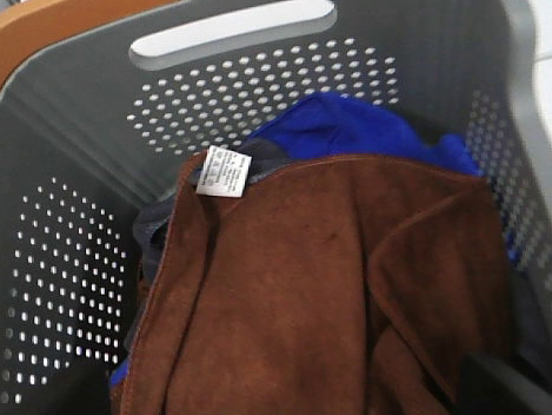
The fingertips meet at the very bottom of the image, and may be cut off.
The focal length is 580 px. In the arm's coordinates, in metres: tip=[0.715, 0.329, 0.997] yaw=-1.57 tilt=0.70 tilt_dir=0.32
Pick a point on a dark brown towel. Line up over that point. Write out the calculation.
Dark brown towel: pixel (307, 377)
Going straight down, the gripper lands at: (356, 412)
Offset right in the picture ≈ -0.023 m
Offset up in the picture ≈ 0.015 m
Picture right, in the arm's axes = (cos(yaw), sin(yaw)) = (cos(-1.57), sin(-1.57)) = (0.001, -1.000)
Picture up, in the arm's axes = (-sin(yaw), cos(yaw)) = (1.000, 0.001)
Move = offset right × picture right + offset up × picture up = -0.023 × (0.001, -1.000) + 0.015 × (1.000, 0.001) = (0.015, 0.023) m
Target = tip + move = (0.715, 0.329) + (0.015, 0.023) = (0.730, 0.352) m
Distance to move = √(0.015² + 0.023²) = 0.027 m
Lined up to begin with (within 0.02 m)? 0.027 ≥ 0.02, so no
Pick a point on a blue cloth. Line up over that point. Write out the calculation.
Blue cloth: pixel (331, 124)
Going straight down, the gripper lands at: (356, 412)
Offset right in the picture ≈ -0.019 m
Offset up in the picture ≈ 0.178 m
Picture right, in the arm's axes = (cos(yaw), sin(yaw)) = (cos(-1.57), sin(-1.57)) = (0.001, -1.000)
Picture up, in the arm's axes = (-sin(yaw), cos(yaw)) = (1.000, 0.001)
Move = offset right × picture right + offset up × picture up = -0.019 × (0.001, -1.000) + 0.178 × (1.000, 0.001) = (0.178, 0.019) m
Target = tip + move = (0.715, 0.329) + (0.178, 0.019) = (0.893, 0.348) m
Distance to move = √(0.178² + 0.019²) = 0.179 m
Lined up to begin with (within 0.02 m)? 0.179 ≥ 0.02, so no
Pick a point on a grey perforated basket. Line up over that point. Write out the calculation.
Grey perforated basket: pixel (60, 283)
Going straight down, the gripper lands at: (356, 412)
Offset right in the picture ≈ -0.168 m
Offset up in the picture ≈ 0.069 m
Picture right, in the arm's axes = (cos(yaw), sin(yaw)) = (cos(-1.57), sin(-1.57)) = (0.001, -1.000)
Picture up, in the arm's axes = (-sin(yaw), cos(yaw)) = (1.000, 0.001)
Move = offset right × picture right + offset up × picture up = -0.168 × (0.001, -1.000) + 0.069 × (1.000, 0.001) = (0.069, 0.168) m
Target = tip + move = (0.715, 0.329) + (0.069, 0.168) = (0.784, 0.497) m
Distance to move = √(0.069² + 0.168²) = 0.182 m
Lined up to begin with (within 0.02 m)? 0.182 ≥ 0.02, so no
